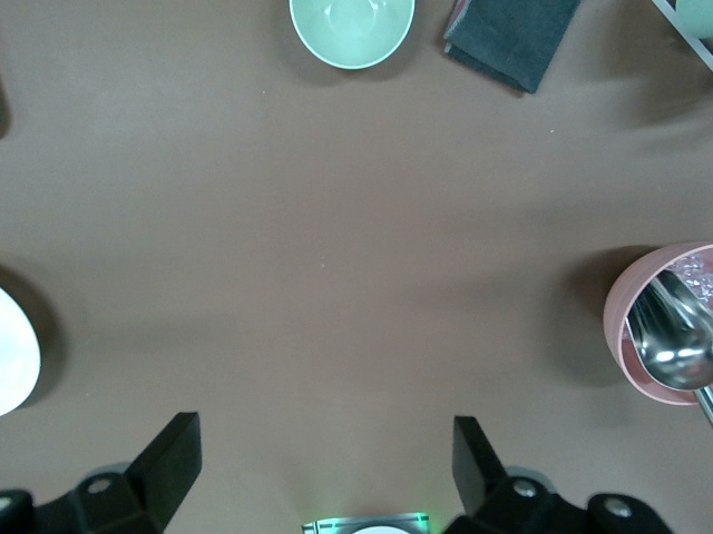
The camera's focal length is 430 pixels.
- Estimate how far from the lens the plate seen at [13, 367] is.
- It's roughly 55.5 centimeters from the lens.
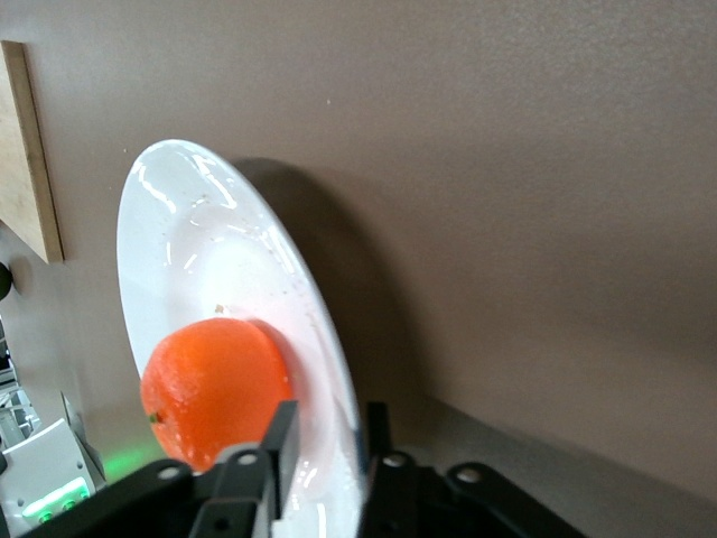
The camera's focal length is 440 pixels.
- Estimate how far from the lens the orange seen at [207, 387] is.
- It's roughly 17.5 centimeters from the lens.
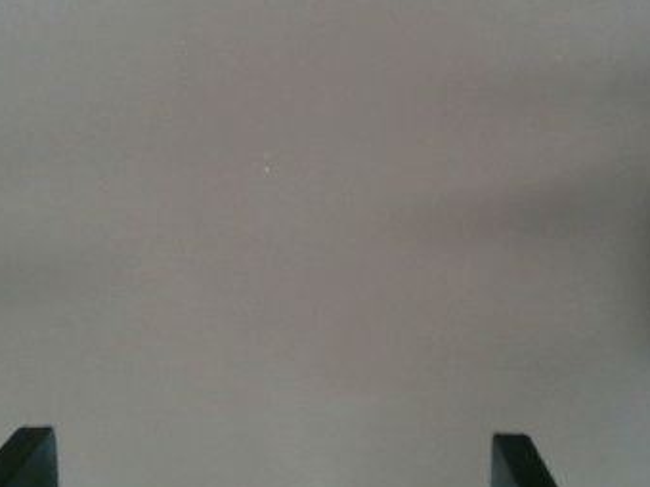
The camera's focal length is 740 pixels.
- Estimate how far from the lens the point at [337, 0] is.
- It's roughly 49.3 centimeters from the lens.
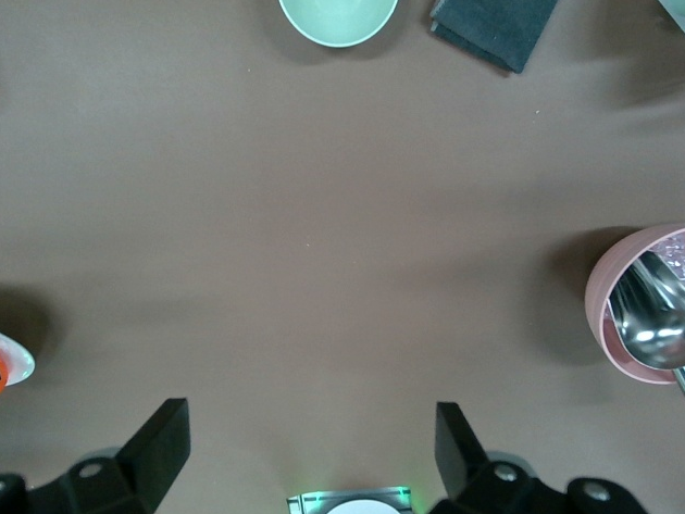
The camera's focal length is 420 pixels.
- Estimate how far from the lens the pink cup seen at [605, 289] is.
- It's roughly 47.5 centimeters from the lens.
